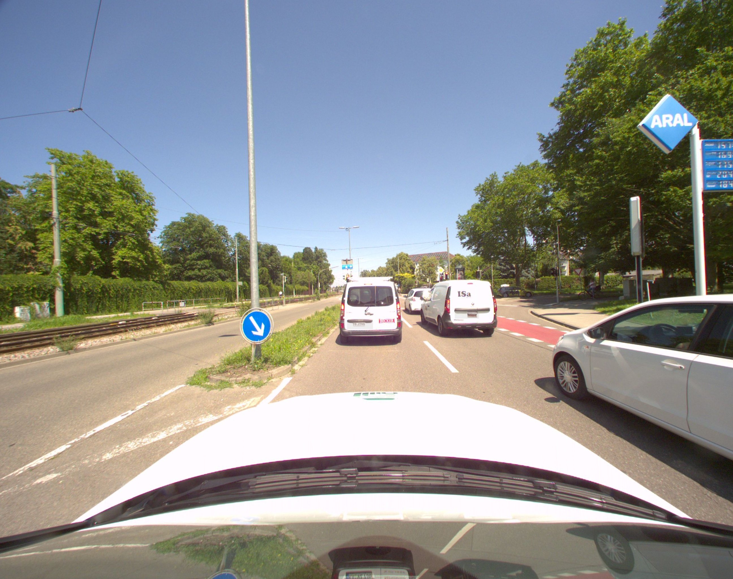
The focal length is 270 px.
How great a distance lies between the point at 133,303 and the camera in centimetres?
2498

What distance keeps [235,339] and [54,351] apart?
15.7ft

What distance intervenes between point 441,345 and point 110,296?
28.3 meters

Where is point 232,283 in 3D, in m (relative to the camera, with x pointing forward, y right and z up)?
(44.17, -22.41, 0.72)

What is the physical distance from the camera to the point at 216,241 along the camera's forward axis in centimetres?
4312

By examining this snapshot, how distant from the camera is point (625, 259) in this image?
2178 cm

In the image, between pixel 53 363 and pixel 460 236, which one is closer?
pixel 53 363

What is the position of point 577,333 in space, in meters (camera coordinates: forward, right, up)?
(3.67, 2.76, -0.60)

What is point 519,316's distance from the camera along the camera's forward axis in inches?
551

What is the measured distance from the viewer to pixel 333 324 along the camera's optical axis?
1112cm

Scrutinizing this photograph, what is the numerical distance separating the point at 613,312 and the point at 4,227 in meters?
48.5

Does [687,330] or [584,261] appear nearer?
[687,330]

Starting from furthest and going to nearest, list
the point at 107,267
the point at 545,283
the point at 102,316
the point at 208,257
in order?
the point at 545,283 → the point at 208,257 → the point at 107,267 → the point at 102,316

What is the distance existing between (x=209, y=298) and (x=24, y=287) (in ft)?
66.3

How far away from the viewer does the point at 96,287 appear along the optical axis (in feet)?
71.0

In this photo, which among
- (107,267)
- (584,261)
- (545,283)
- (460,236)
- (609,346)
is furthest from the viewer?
(545,283)

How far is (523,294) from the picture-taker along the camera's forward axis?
33.7 meters

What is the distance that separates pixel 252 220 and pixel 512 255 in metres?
40.1

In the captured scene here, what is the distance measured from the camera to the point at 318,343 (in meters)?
7.70

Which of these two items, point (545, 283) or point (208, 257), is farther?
point (545, 283)

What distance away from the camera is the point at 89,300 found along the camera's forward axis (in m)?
21.2

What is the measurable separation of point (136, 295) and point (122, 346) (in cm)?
2181

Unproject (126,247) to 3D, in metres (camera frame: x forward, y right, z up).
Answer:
(30.84, -27.52, 4.47)
